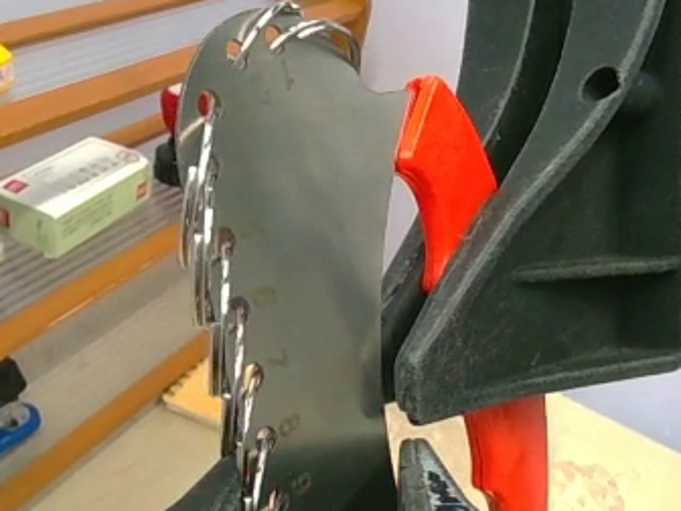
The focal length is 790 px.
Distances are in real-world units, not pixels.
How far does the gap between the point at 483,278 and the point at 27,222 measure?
0.454 metres

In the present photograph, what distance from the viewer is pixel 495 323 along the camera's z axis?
0.150m

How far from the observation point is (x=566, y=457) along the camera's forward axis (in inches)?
27.32

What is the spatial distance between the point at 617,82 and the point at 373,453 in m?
0.095

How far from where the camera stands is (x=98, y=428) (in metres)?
0.599

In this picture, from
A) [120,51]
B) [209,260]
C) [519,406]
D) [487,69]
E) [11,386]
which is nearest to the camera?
[209,260]

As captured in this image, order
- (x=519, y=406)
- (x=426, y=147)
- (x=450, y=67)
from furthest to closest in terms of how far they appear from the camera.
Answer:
(x=450, y=67) → (x=519, y=406) → (x=426, y=147)

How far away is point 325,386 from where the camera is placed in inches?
4.98

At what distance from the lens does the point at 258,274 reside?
0.117 metres

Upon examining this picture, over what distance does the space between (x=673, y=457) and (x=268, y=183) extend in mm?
716

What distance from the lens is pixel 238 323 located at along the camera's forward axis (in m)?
0.114

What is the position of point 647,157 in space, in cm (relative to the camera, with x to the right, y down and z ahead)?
(6.9, -2.2, 17.7)

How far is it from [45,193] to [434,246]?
45.0cm

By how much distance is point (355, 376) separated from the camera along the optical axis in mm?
132

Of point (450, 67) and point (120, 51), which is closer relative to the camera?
point (120, 51)

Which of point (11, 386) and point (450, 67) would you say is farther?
point (450, 67)

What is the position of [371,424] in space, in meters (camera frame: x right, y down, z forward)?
(0.005, 0.029, 0.133)

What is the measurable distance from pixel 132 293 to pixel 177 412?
0.164 meters

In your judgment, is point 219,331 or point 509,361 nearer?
point 219,331

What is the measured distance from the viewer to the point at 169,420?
0.642 metres

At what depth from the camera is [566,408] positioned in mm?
753

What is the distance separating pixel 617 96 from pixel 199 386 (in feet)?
1.829

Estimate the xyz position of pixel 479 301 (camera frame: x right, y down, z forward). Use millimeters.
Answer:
(26, 9, 146)
